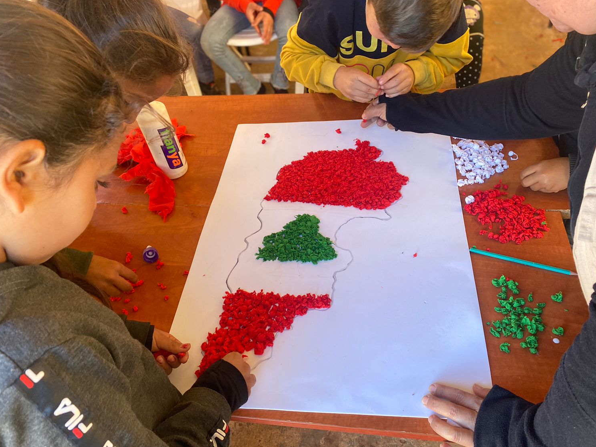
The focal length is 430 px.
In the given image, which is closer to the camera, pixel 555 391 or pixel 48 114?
pixel 48 114

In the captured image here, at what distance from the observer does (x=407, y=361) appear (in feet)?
2.17

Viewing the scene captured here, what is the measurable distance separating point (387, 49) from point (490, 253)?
0.60m

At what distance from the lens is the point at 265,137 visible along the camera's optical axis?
1.05 meters

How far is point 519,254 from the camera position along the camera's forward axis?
0.76 metres

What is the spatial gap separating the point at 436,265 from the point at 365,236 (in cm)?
14

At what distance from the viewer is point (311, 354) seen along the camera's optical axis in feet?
2.25

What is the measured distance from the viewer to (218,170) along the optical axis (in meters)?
1.00

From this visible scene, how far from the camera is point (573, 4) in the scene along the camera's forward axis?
0.53m

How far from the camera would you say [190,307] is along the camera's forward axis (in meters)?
0.77

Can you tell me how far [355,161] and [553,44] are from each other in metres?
2.05

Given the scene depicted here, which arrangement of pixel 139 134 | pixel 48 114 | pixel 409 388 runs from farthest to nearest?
pixel 139 134 > pixel 409 388 > pixel 48 114

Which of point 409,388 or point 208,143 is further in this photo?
point 208,143

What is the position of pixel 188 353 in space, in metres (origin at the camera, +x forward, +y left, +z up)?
(0.71, 0.18, -0.21)

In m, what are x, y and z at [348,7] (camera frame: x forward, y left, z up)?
(1.02, -0.12, 0.51)

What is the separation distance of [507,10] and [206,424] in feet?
9.44

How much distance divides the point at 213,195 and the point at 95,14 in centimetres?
40

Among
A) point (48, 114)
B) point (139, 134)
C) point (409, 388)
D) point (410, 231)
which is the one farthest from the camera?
point (139, 134)

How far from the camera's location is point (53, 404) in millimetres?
421

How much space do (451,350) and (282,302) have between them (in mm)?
279

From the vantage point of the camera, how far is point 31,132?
1.36 ft

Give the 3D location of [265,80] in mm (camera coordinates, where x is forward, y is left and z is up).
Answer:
(2114, 159, 705)

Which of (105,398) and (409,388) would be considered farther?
(409,388)
